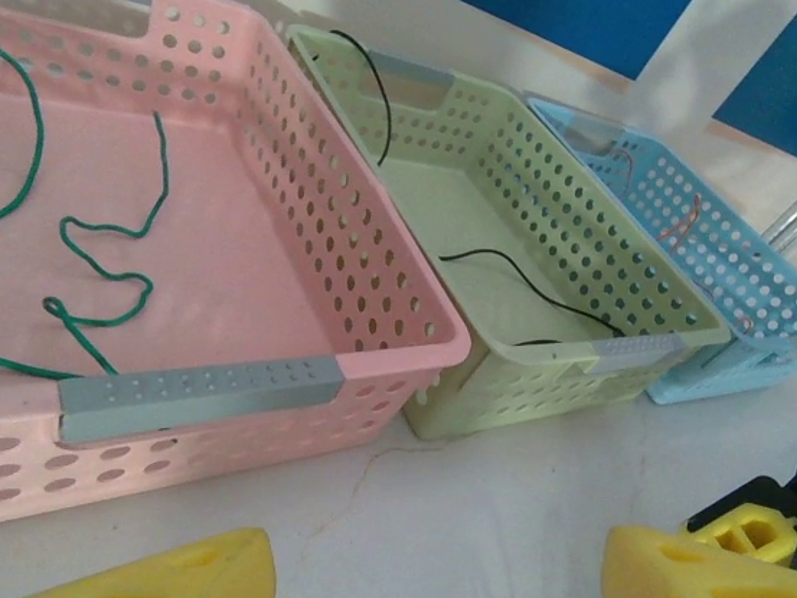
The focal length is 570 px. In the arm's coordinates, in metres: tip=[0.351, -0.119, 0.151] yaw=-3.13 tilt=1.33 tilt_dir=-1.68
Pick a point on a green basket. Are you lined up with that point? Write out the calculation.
Green basket: at (529, 391)
Spot straight below the gripper: below the picture
Offset right in the picture: about 0.092 m
Offset up in the picture: about 0.150 m
Picture right, in the arm's axes = (cos(yaw), sin(yaw)) = (cos(-3.13), sin(-3.13)) = (-1.000, -0.012)
Picture up, in the arm's axes = (-sin(yaw), cos(yaw)) = (0.012, -1.000)
Move = offset right * picture right + offset up * picture up = 0.092 * (-1.000, -0.012) + 0.150 * (0.012, -1.000) = (-0.090, -0.151) m
Target = tip + move = (0.351, -0.119) + (-0.090, -0.151) = (0.261, -0.270) m
Distance to move = sqrt((-0.090)^2 + (-0.151)^2) = 0.176 m
Lined up (within 0.02 m)? 0.176 >= 0.02, so no
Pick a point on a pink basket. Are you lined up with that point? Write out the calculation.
Pink basket: at (401, 309)
Spot straight below the gripper: below the picture
Offset right in the picture: about 0.016 m
Offset up in the picture: about 0.158 m
Picture right, in the arm's axes = (cos(yaw), sin(yaw)) = (cos(-3.13), sin(-3.13)) = (-1.000, -0.012)
Picture up, in the arm's axes = (-sin(yaw), cos(yaw)) = (0.012, -1.000)
Move = offset right * picture right + offset up * picture up = 0.016 * (-1.000, -0.012) + 0.158 * (0.012, -1.000) = (-0.014, -0.158) m
Target = tip + move = (0.351, -0.119) + (-0.014, -0.158) = (0.337, -0.277) m
Distance to move = sqrt((-0.014)^2 + (-0.158)^2) = 0.159 m
Lined up (within 0.02 m)? 0.159 >= 0.02, so no
